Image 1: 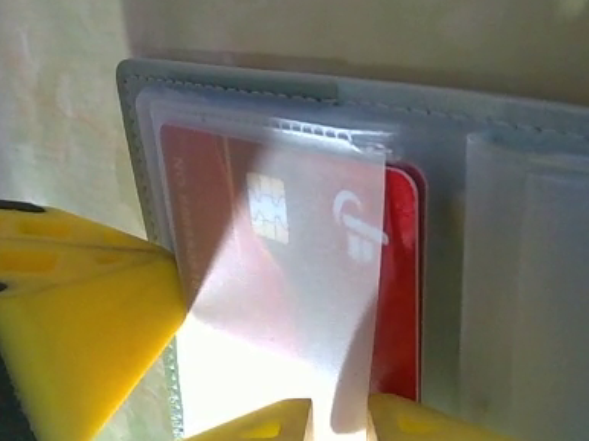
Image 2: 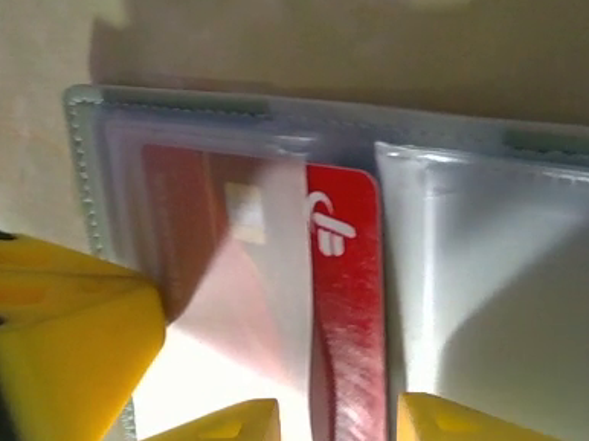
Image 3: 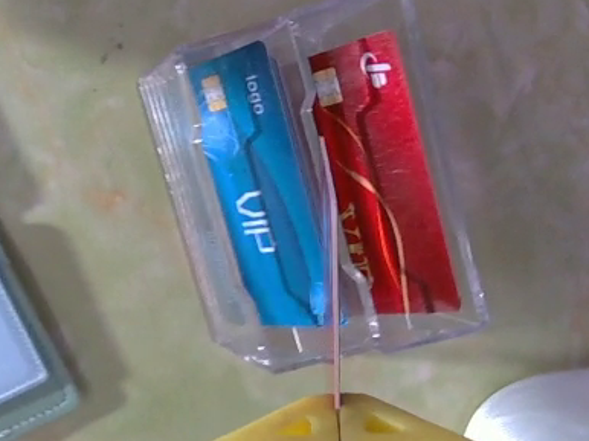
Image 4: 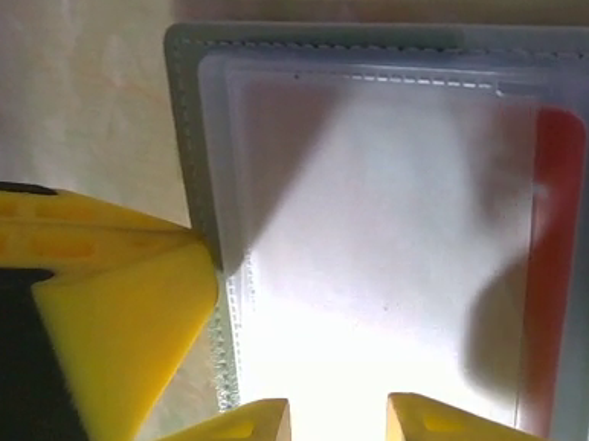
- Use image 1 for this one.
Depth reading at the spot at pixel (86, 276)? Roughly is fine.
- ~11 cm.
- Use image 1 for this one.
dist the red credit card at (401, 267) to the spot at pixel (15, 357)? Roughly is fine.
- ~6 cm.
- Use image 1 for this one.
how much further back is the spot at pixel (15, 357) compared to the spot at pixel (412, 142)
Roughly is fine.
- ~2 cm.
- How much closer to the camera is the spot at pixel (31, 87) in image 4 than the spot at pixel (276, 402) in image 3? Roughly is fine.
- 7 cm.
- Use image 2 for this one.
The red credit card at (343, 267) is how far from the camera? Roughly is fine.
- ~10 cm.
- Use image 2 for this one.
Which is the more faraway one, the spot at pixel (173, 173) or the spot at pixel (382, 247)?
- The spot at pixel (173, 173).
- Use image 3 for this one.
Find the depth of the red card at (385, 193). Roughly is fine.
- ~18 cm.
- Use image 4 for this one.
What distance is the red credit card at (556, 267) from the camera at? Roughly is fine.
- ~8 cm.
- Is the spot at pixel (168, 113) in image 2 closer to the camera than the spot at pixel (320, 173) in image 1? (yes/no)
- No.
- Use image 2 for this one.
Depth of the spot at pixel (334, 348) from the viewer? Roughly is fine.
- ~11 cm.
